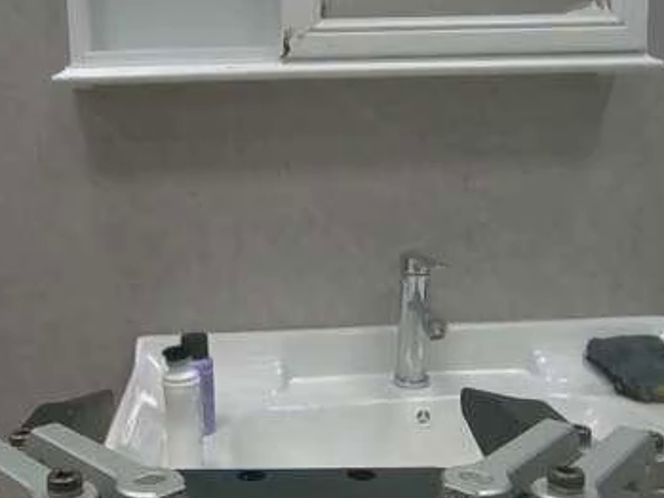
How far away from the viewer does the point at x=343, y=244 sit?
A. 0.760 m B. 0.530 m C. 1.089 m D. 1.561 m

C.

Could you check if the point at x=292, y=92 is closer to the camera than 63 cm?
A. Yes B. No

B.

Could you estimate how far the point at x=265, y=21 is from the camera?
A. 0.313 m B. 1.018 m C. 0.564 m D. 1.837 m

B.

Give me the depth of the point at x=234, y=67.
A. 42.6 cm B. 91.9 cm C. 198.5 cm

B.

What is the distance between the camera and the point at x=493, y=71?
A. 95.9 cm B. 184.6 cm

A.

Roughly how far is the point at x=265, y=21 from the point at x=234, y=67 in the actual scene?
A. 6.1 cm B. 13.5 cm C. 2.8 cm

B.

